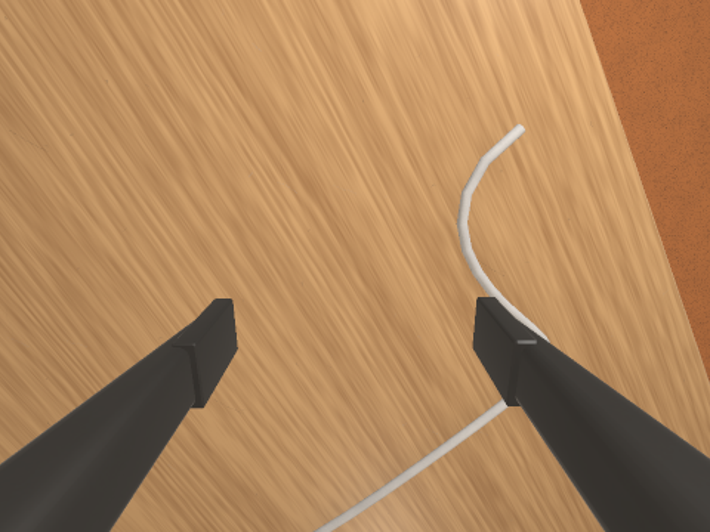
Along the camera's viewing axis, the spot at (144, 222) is 22 centimeters out.
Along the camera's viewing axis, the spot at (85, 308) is 23 centimeters out.
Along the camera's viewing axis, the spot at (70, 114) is 20 centimeters out.
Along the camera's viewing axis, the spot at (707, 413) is 27 centimeters out.
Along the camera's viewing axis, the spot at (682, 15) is 90 centimeters out.
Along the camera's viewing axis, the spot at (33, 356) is 23 centimeters out.
